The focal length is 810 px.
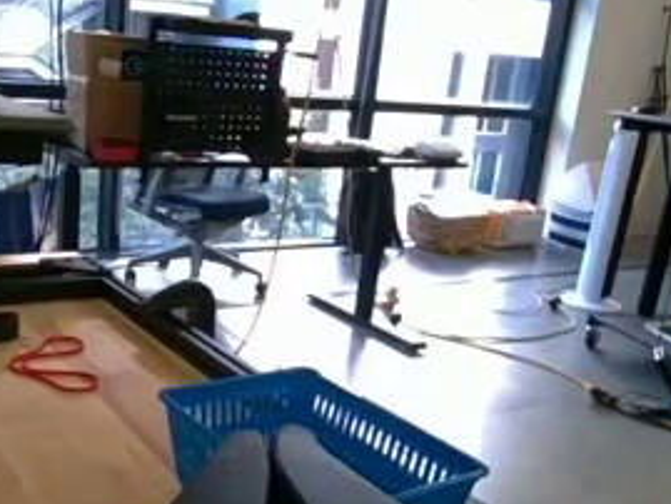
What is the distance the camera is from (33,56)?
126.16 inches

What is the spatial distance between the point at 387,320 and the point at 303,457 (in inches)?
136.37

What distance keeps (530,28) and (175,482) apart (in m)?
4.651

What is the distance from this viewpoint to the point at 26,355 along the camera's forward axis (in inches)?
24.44

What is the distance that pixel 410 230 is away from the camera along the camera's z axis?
4757 mm

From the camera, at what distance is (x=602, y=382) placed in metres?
3.115

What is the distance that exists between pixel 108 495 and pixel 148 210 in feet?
9.950

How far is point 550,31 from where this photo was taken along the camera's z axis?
15.843 ft

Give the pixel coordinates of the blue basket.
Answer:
[330, 430]

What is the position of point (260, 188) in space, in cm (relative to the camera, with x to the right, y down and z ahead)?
(-34.5, -27.9, 364.0)

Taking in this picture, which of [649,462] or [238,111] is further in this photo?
[649,462]

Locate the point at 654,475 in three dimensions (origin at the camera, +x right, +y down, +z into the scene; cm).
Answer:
(91.2, 65.5, 247.9)

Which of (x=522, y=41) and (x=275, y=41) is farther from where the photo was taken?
(x=522, y=41)

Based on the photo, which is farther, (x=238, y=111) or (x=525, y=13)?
(x=525, y=13)

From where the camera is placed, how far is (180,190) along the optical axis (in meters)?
3.434

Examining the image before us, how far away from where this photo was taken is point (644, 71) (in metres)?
4.794

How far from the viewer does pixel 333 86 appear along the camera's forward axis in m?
4.224

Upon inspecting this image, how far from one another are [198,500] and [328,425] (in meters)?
0.426
